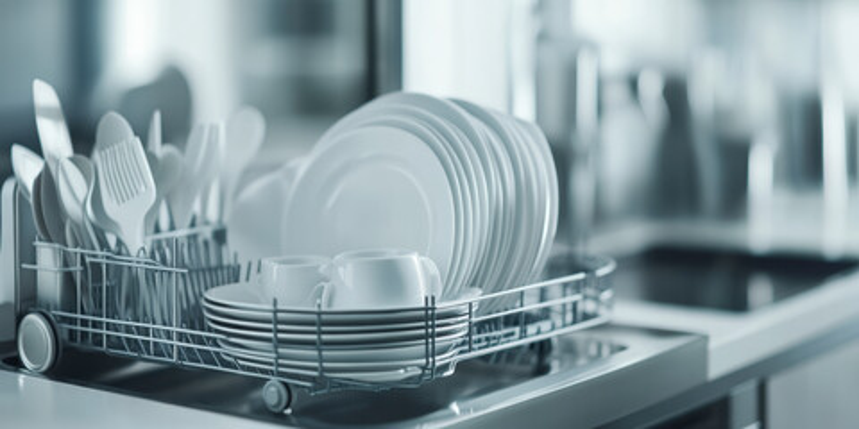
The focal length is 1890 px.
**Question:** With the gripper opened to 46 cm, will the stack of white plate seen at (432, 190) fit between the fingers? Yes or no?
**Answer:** yes

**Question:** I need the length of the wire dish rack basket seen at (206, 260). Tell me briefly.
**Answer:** The longest measurement of the wire dish rack basket seen at (206, 260) is around 48 cm.

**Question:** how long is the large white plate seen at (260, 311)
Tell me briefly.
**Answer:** Measured end to end, the large white plate seen at (260, 311) is approximately 21 cm.

